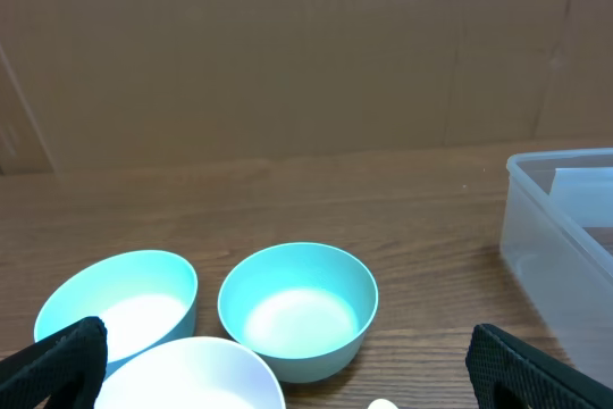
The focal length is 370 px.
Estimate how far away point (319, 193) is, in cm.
50.1
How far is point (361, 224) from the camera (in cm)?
42.9
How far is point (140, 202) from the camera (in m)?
0.518
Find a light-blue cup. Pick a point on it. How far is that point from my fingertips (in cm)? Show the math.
Where the fingertips would meet: at (287, 336), depth ≈ 9.5 cm
Light-blue cup: at (297, 294), depth ≈ 33.2 cm
Forward = object depth − fingertip depth = 33.2 − 9.5 = 23.7 cm
Right of the fingertips ≈ 0.7 cm
Down from the fingertips ≈ 4.6 cm
Straight-line distance = √(forward² + right² + down²) = √(23.7² + 0.7² + 4.6²) = 24.2 cm
